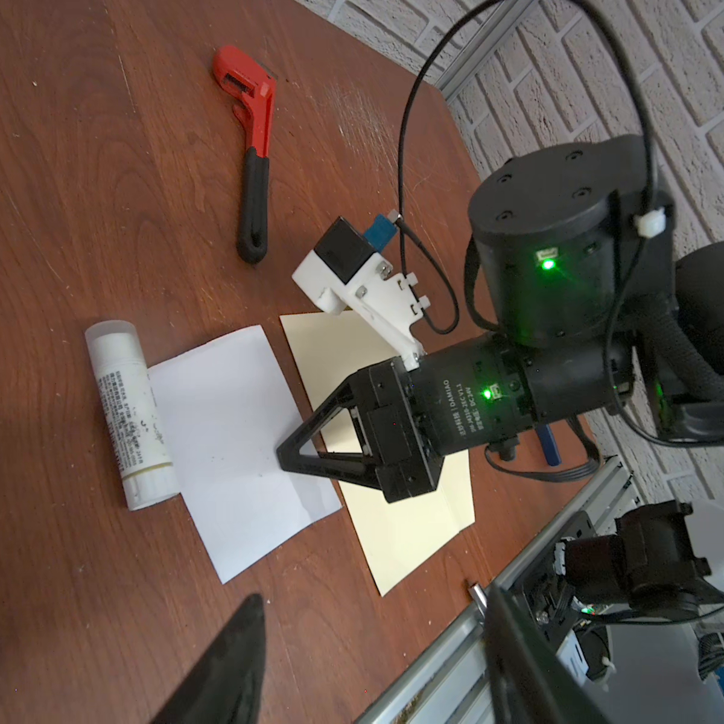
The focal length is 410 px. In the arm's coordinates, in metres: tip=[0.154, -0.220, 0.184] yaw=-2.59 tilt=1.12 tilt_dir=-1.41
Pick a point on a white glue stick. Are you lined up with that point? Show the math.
White glue stick: at (113, 340)
Where the gripper would land if it went straight down: (160, 622)
Offset right in the picture ≈ -0.062 m
Offset up in the picture ≈ 0.128 m
Picture right, in the arm's axes = (cos(yaw), sin(yaw)) = (cos(-2.59), sin(-2.59)) = (-0.852, -0.524)
Picture up, in the arm's axes = (-sin(yaw), cos(yaw)) = (0.524, -0.852)
Move = offset right × picture right + offset up × picture up = -0.062 × (-0.852, -0.524) + 0.128 × (0.524, -0.852) = (0.120, -0.077) m
Target = tip + move = (0.154, -0.220) + (0.120, -0.077) = (0.274, -0.297) m
Length of the move = √(0.120² + (-0.077)²) = 0.143 m
Lined up (within 0.02 m)? 0.143 ≥ 0.02, so no
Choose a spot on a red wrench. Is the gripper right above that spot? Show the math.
Red wrench: at (238, 71)
Where the gripper would land if it went straight down: (160, 622)
Offset right in the picture ≈ -0.040 m, after correcting for the viewing angle (in raw pixels, the point is right of the landing spot)
Offset up in the picture ≈ 0.422 m
Picture right, in the arm's axes = (cos(yaw), sin(yaw)) = (cos(-2.59), sin(-2.59)) = (-0.852, -0.524)
Picture up, in the arm's axes = (-sin(yaw), cos(yaw)) = (0.524, -0.852)
Move = offset right × picture right + offset up × picture up = -0.040 × (-0.852, -0.524) + 0.422 × (0.524, -0.852) = (0.255, -0.339) m
Target = tip + move = (0.154, -0.220) + (0.255, -0.339) = (0.409, -0.559) m
Length of the move = √(0.255² + (-0.339)²) = 0.424 m
Lined up (within 0.02 m)? 0.424 ≥ 0.02, so no
